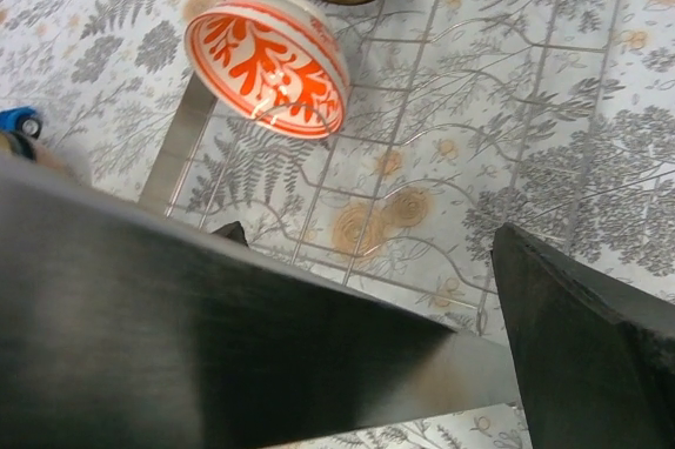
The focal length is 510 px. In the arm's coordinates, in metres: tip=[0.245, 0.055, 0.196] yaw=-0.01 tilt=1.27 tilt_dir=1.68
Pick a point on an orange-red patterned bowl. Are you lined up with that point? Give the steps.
Orange-red patterned bowl: pixel (265, 54)
Spot straight below the gripper: (489, 305)
Offset right in the image ≈ -0.117 m
Offset up in the image ≈ 0.159 m
Image right, in the arm's axes = (cos(yaw), sin(yaw)) = (cos(-0.01), sin(-0.01)) = (1.000, -0.010)
Image up, in the arm's axes = (-sin(yaw), cos(yaw)) = (0.010, 1.000)
Move = offset right × image right + offset up × image up = -0.117 × (1.000, -0.010) + 0.159 × (0.010, 1.000) = (-0.115, 0.160) m
Target = tip + move = (0.245, 0.055) + (-0.115, 0.160) = (0.130, 0.215) m
Length of the move = √((-0.115)² + 0.160²) = 0.197 m
Lined up (within 0.02 m)? 0.197 ≥ 0.02, so no
